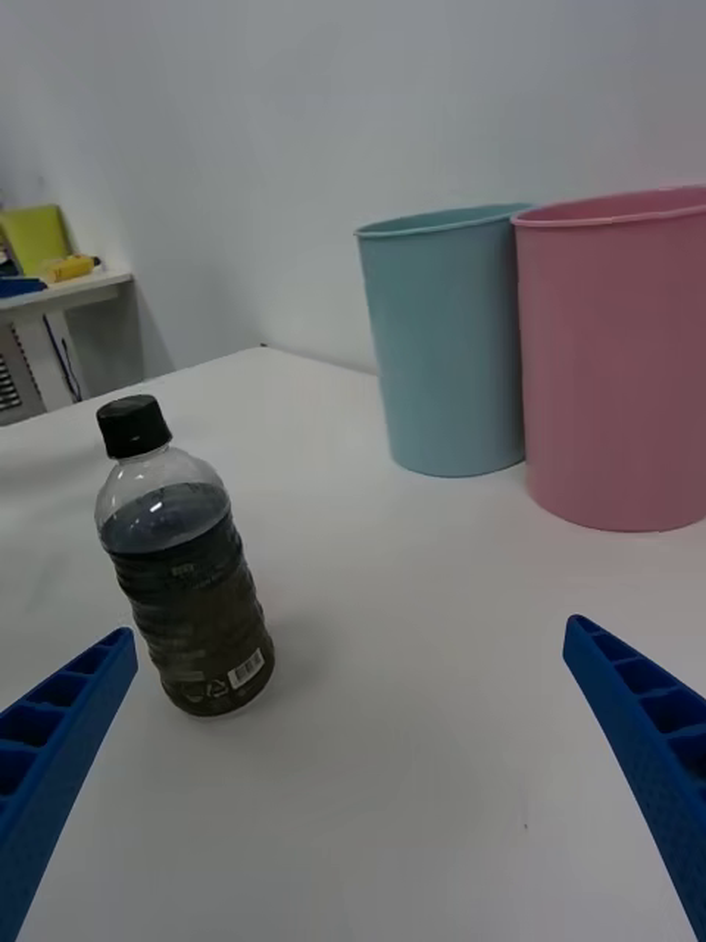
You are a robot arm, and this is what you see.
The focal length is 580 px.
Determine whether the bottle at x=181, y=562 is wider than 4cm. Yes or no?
Yes
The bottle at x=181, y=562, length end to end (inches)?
7.3in
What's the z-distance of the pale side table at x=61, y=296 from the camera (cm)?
157.7cm
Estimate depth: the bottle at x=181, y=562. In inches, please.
11.2in
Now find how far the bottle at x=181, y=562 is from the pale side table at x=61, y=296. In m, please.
1.566m
